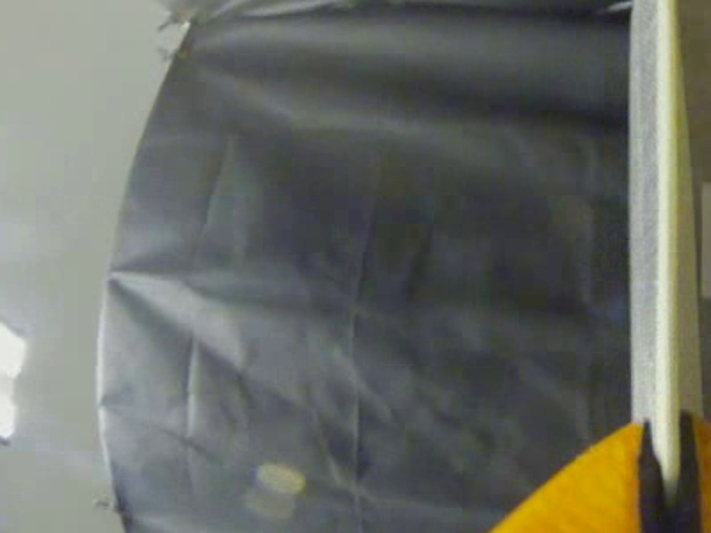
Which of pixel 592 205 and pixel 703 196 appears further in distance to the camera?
pixel 592 205

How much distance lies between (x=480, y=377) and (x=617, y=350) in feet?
0.704

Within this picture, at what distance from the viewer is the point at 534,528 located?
0.097m

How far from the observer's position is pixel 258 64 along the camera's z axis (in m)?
1.284

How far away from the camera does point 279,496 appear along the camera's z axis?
3.353 ft

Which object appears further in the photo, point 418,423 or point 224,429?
point 224,429

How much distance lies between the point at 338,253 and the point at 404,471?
42.6 centimetres

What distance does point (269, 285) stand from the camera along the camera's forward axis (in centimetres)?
110.3

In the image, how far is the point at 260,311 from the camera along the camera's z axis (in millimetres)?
1101

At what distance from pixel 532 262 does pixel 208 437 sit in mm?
770

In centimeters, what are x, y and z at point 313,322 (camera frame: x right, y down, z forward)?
(-7.9, 10.9, 103.5)

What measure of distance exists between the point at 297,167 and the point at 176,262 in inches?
14.83

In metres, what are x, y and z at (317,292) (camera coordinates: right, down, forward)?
(-0.070, 0.051, 1.043)

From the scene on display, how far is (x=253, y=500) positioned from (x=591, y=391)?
70.2cm

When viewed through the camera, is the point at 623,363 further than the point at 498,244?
No

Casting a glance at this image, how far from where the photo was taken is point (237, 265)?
45.52 inches

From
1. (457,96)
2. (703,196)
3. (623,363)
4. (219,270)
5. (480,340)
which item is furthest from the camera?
(219,270)

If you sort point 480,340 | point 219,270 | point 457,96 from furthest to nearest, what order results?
point 219,270 > point 457,96 > point 480,340

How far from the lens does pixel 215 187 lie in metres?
1.240

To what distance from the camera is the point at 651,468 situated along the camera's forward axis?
0.108 metres

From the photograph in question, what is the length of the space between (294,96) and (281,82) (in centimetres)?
6.9

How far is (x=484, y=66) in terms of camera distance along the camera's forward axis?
0.983 metres

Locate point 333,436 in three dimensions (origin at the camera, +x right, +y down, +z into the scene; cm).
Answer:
(-6.5, 32.2, 97.9)
